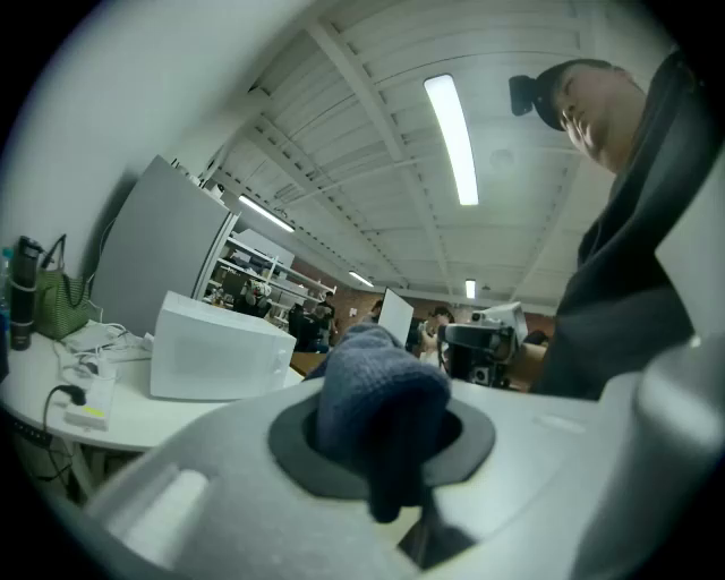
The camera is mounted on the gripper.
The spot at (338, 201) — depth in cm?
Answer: 243 centimetres
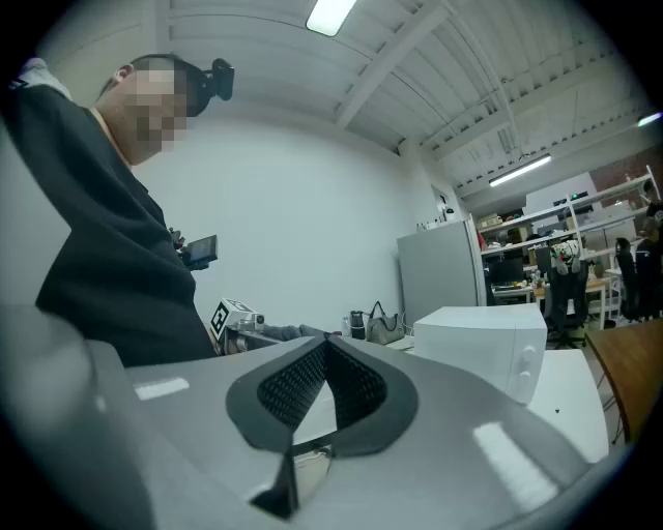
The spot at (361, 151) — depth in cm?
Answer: 129 centimetres
